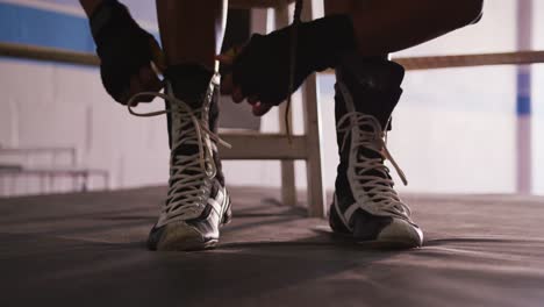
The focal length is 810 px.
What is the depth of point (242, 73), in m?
1.14
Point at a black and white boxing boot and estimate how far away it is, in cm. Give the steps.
Pixel: (369, 156)
Edges: (362, 61), (378, 242)
Apparent size = √((378 - 362)² + (242 - 61)²) = 182 px
Physical size ≈ 26.2 cm
Distance from the camera = focal length × physical size / apparent size = 810 × 26.2 / 182 = 116.6 cm
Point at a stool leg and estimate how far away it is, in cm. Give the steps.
Pixel: (314, 149)
Edges: (310, 76), (317, 216)
Apparent size = √((317 - 310)² + (216 - 76)²) = 140 px
Physical size ≈ 28.6 cm
Distance from the camera = focal length × physical size / apparent size = 810 × 28.6 / 140 = 165.5 cm
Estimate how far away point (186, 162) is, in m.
1.15
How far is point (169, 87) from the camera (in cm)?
116.2
